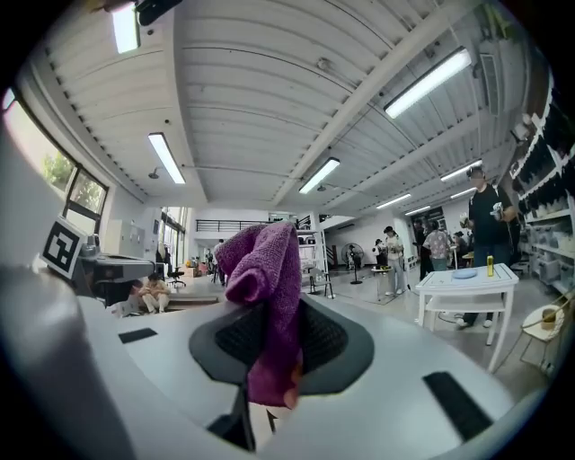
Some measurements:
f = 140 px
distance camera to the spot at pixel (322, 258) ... 13 feet
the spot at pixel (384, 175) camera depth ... 9 feet
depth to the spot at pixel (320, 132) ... 6 feet
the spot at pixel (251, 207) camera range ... 13 feet
